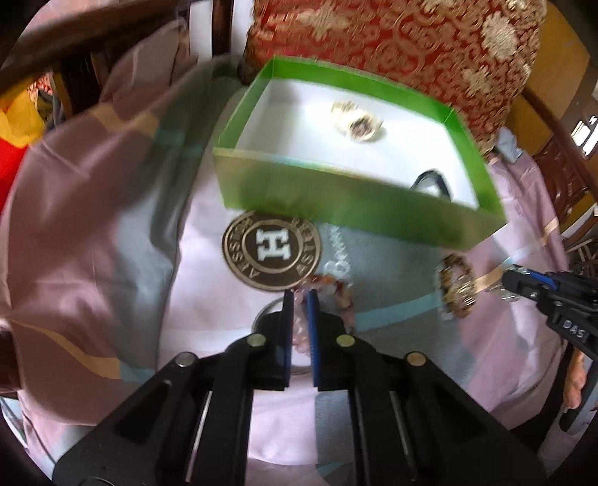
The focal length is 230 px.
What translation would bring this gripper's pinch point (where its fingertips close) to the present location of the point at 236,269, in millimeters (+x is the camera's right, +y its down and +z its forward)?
(-48, -10, 42)

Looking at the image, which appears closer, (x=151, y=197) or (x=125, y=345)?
(x=125, y=345)

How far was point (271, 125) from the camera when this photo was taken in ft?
0.851

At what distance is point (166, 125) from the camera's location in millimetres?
160

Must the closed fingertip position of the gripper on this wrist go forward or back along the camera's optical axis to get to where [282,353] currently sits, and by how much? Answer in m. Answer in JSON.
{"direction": "back", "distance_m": 0.057}

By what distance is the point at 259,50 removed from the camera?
231 millimetres

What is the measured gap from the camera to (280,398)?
0.130 meters

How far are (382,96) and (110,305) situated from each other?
37.9cm

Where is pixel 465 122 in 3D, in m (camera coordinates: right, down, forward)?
(0.264, -0.181, 0.258)

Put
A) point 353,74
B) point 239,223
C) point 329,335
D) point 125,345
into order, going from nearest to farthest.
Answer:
1. point 329,335
2. point 125,345
3. point 239,223
4. point 353,74

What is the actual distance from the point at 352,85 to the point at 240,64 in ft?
0.575

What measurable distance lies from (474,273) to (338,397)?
0.653 feet

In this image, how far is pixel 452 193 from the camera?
0.825 ft

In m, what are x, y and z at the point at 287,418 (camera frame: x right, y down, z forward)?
(-0.008, 0.127, 0.125)

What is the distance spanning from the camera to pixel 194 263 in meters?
0.169

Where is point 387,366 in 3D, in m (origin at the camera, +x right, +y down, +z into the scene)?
(0.031, 0.046, 0.067)

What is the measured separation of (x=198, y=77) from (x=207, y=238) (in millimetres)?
162

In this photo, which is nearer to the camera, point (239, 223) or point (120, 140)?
point (120, 140)

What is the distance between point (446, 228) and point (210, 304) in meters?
0.213

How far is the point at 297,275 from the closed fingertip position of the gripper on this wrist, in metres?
0.050

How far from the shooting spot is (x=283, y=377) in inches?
2.54

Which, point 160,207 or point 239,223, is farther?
point 239,223

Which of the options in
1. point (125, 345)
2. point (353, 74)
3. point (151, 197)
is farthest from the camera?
point (353, 74)

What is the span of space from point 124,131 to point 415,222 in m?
0.244

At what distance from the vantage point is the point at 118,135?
0.113 meters

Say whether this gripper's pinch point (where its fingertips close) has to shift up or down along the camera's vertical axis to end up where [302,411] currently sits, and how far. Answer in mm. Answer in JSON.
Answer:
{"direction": "down", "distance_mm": 88}

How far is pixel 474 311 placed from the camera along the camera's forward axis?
0.593ft
